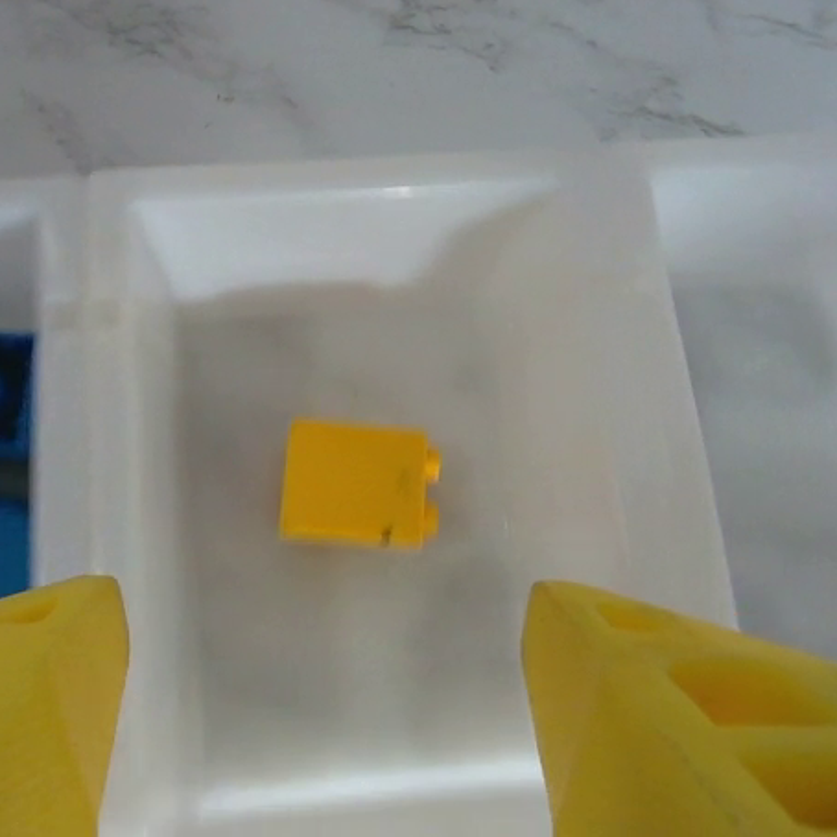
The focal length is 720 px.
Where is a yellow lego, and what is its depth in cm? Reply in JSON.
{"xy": [360, 485], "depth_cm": 19.6}
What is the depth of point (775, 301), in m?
0.246
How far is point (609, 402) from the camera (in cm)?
15.8
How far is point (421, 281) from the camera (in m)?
0.221
